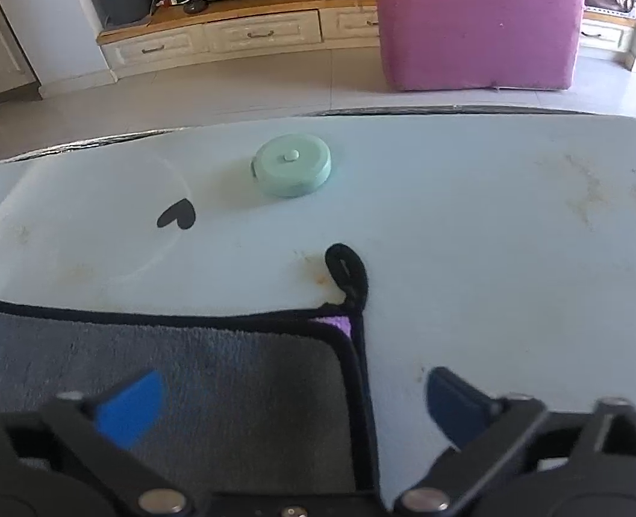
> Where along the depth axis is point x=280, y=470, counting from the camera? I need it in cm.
About 17.5 cm.
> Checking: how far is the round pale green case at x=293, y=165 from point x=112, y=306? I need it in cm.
About 14.4 cm.
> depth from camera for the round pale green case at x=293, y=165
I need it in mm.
About 282 mm.
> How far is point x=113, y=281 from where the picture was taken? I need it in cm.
About 26.0 cm.
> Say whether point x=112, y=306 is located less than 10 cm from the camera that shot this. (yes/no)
No.
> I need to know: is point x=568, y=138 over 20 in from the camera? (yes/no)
No.
